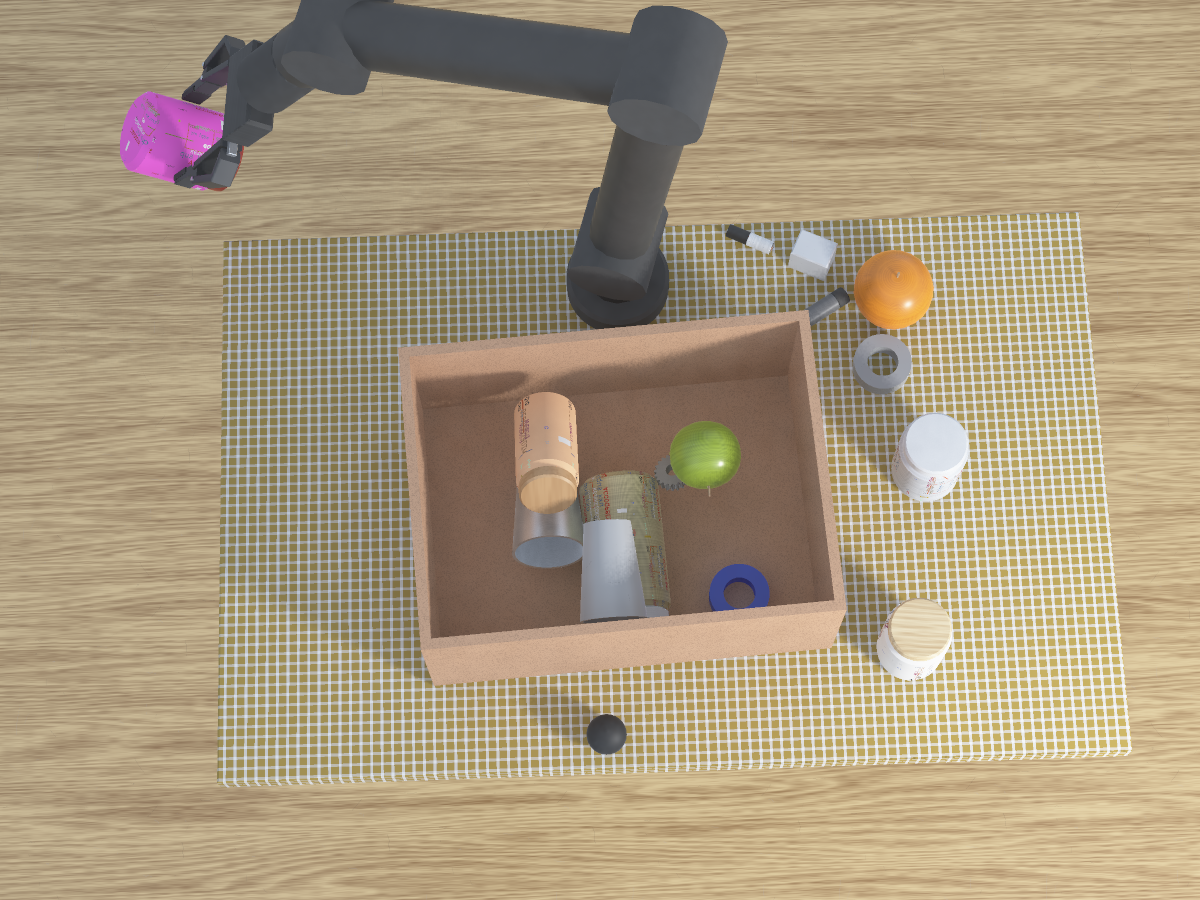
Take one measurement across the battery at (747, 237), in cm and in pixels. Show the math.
Physical span ≈ 5.1 cm
Endpoints: (728, 230), (772, 248)
Span in the image = √((772 − 728)² + (248 − 230)²) = 48 px
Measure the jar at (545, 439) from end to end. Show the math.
Physical span ≈ 12.4 cm
Endpoints: (543, 392), (549, 513)
Span in the image = √((549 − 543)² + (513 − 392)²) = 121 px
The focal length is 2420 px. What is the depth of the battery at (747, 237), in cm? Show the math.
Depth = focal length × physical span ÷ span in the image = 2420 × 5.1 ÷ 48 = 257.1 cm
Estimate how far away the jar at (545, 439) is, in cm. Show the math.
Depth = focal length × physical span ÷ span in the image = 2420 × 12.4 ÷ 121 = 248.0 cm
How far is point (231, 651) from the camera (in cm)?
243.1
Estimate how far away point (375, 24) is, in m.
2.154
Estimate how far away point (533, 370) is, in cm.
241.6
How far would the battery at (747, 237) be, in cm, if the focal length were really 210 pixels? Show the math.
Depth = focal length × physical span ÷ span in the image = 210 × 5.1 ÷ 48 = 22.3 cm
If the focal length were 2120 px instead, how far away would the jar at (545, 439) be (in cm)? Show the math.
Depth = focal length × physical span ÷ span in the image = 2120 × 12.4 ÷ 121 = 217.3 cm
